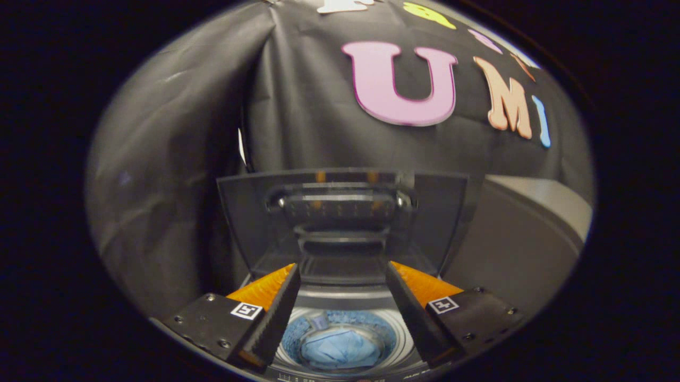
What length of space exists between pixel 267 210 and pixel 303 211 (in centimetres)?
5.5

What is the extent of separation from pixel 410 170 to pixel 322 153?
235 millimetres

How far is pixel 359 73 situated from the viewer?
0.321m

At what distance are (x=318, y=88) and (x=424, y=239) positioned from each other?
0.446 m

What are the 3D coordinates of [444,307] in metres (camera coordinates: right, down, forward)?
(0.052, 0.066, 0.062)

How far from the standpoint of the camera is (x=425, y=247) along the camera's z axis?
0.253m

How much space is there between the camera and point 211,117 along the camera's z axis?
9.01 inches

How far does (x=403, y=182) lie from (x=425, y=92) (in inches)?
13.12

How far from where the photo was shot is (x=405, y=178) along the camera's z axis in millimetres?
206

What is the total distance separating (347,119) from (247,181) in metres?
0.299

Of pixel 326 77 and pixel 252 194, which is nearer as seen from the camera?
pixel 252 194

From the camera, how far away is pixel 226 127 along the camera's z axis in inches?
11.68

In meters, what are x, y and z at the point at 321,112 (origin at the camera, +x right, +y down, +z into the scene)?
(-0.057, -0.244, 0.383)

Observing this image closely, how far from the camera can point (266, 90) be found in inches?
13.01

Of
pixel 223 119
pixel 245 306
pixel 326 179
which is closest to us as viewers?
pixel 245 306

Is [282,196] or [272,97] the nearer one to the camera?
[282,196]

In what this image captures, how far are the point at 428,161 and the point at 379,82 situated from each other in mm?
268

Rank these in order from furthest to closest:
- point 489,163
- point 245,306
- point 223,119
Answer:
point 489,163, point 223,119, point 245,306

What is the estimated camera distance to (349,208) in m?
0.218

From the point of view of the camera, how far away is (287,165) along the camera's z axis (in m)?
0.437

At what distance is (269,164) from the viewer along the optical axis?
42.4cm

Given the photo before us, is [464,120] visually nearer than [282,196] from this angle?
No

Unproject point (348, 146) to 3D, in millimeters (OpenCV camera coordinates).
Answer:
(11, -147, 419)
